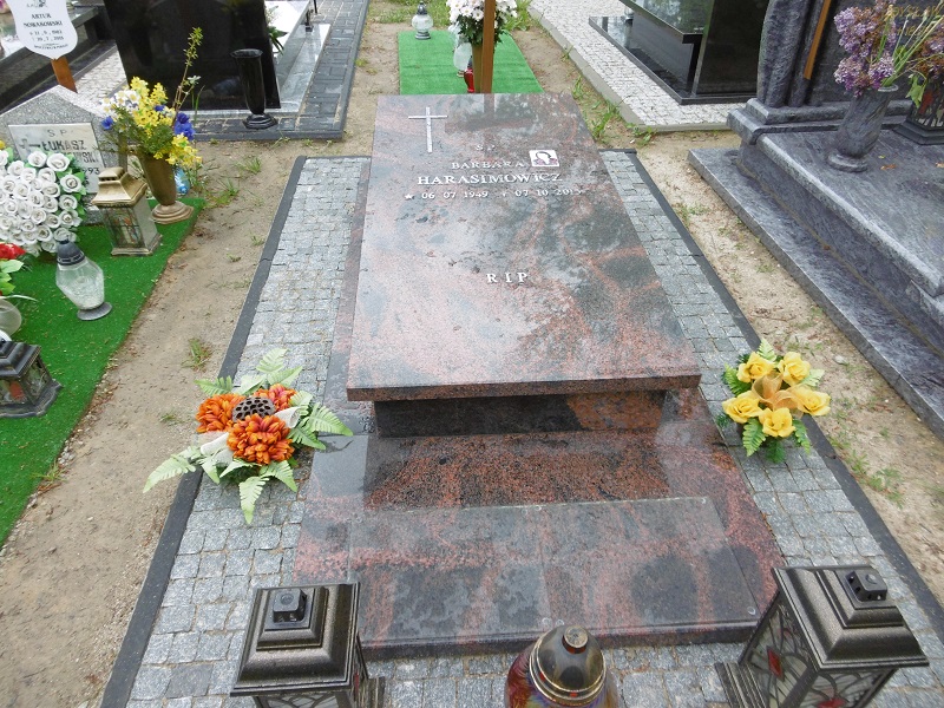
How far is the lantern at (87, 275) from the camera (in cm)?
208.7
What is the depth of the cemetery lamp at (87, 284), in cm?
208.7
